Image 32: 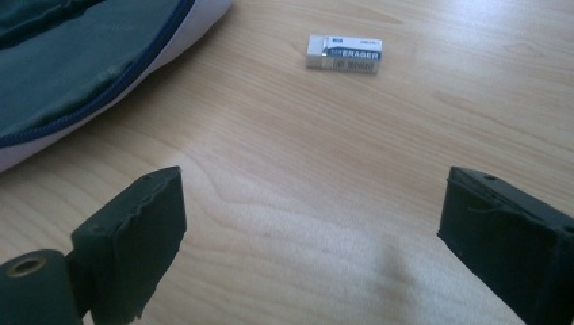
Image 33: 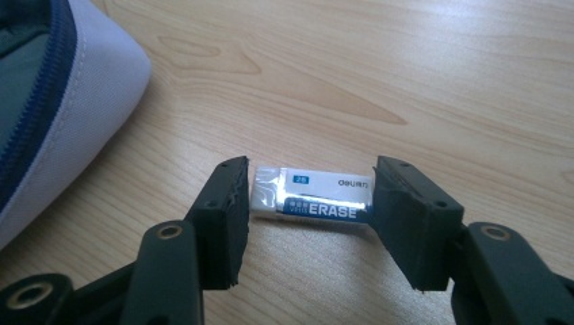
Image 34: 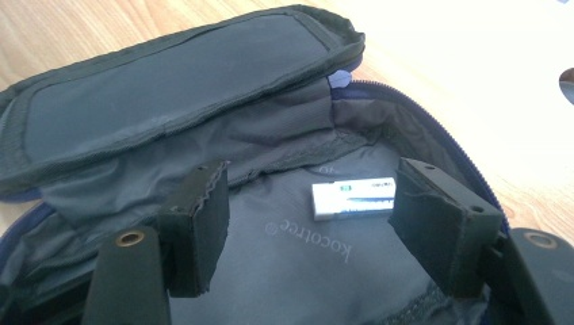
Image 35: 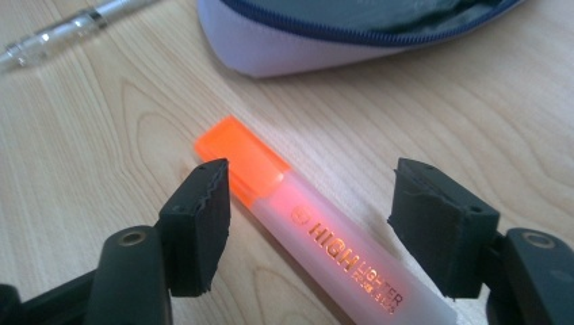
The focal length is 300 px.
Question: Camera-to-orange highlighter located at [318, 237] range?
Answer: 104 mm

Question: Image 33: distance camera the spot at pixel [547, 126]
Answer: 127 mm

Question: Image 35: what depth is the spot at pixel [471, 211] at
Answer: 65 mm

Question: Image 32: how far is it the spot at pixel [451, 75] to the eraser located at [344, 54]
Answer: 64 mm

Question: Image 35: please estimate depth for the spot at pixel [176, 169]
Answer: 136 mm

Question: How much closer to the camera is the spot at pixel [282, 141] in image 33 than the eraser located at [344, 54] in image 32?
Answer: 41 mm

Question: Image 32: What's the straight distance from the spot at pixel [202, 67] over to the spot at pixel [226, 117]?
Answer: 45 mm

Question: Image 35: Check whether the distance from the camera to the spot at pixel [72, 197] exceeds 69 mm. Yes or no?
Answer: yes

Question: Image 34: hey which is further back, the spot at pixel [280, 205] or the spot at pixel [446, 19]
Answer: the spot at pixel [446, 19]

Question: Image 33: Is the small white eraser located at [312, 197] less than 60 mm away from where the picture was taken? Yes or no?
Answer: no

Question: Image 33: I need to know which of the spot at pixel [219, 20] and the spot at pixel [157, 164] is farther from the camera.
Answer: the spot at pixel [219, 20]

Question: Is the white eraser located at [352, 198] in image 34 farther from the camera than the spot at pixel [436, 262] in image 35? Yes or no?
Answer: yes

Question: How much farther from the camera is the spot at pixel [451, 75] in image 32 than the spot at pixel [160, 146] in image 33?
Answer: 43 mm

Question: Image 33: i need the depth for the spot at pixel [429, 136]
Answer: 127 mm

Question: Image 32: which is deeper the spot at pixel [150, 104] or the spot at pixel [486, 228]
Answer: the spot at pixel [150, 104]

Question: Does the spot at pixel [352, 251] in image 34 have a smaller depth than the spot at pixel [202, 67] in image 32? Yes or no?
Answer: yes

